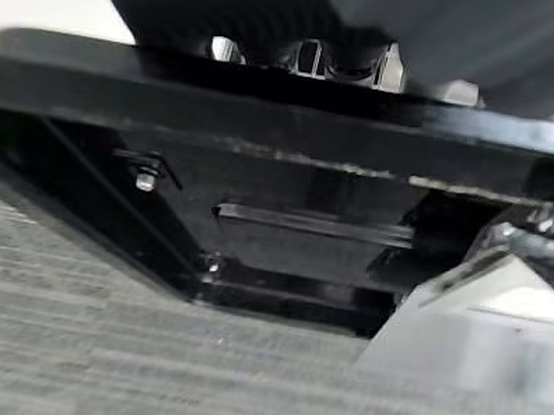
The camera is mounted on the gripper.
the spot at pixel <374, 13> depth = 2.7 in.
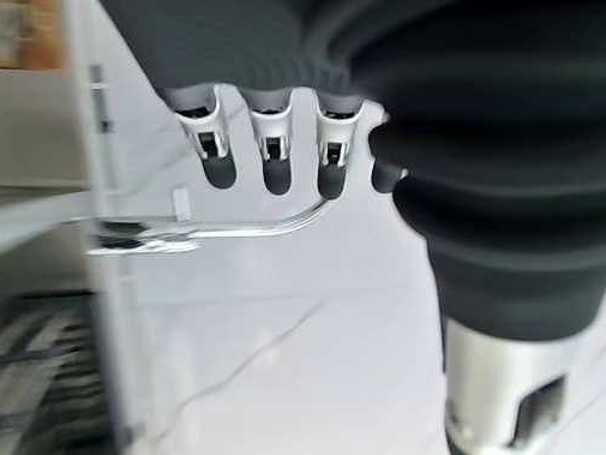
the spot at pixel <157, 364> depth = 22.1 in.
